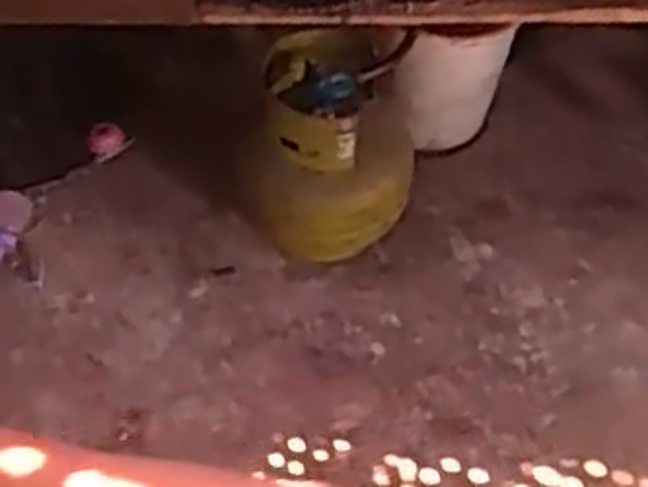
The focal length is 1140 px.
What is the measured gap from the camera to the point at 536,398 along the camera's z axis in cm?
161.1

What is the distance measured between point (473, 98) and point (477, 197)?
16.0 centimetres

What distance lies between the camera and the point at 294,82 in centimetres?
161.9

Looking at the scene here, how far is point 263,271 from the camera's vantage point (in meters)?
1.685

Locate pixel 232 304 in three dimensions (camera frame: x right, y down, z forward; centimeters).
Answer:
(-13.7, 9.1, 168.9)

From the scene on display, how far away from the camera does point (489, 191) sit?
1.867m

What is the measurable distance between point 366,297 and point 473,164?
0.370 metres

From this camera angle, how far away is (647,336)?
1.683m

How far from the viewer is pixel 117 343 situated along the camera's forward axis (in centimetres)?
170.8

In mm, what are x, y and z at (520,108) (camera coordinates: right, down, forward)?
(351, -246, 2133)

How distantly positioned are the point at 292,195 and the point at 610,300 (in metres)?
0.489

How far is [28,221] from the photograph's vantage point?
168.7 cm

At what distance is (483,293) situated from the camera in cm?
170.4

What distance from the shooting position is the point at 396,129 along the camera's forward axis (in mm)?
1659

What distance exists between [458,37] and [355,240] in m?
0.330

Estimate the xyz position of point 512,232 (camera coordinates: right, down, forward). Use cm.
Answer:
(28.3, -1.7, 179.5)
